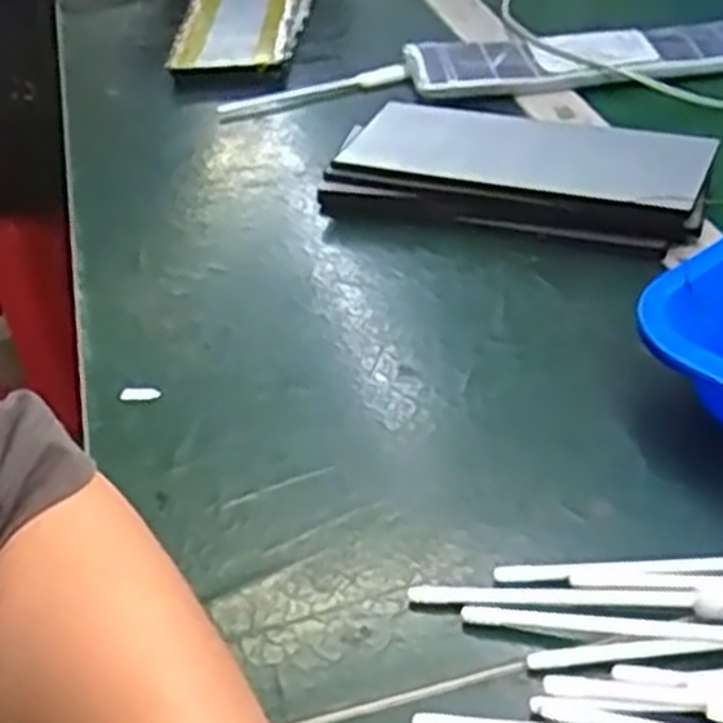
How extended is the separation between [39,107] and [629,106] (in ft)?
2.477

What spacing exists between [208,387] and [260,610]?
135 millimetres

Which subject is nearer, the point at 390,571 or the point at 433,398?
the point at 390,571

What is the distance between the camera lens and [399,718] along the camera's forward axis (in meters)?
0.337

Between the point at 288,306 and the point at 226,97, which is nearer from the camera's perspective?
the point at 288,306

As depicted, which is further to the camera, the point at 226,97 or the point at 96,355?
the point at 226,97

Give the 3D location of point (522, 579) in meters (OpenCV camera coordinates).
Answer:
(0.059, 0.080, 0.376)

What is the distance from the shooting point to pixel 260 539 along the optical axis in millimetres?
412

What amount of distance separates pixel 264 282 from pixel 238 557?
191mm

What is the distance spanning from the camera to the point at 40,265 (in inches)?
52.32

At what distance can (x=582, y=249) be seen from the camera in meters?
0.550

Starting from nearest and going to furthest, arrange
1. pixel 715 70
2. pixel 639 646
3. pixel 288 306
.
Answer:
pixel 639 646 < pixel 288 306 < pixel 715 70

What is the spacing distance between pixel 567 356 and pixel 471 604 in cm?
15.4

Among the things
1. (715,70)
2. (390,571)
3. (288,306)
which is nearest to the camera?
(390,571)

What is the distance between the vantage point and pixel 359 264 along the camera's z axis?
0.567 meters

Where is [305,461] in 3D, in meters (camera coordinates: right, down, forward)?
(-0.024, 0.043, 0.441)

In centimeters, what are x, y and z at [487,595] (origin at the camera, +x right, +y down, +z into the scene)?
(4.6, 8.5, 37.0)

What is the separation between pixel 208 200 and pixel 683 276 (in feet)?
1.010

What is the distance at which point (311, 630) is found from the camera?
0.372m

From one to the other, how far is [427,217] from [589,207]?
0.301 feet

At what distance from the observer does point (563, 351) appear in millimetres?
482

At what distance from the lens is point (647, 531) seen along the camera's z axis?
0.389 meters

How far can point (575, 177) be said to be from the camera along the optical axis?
535 mm
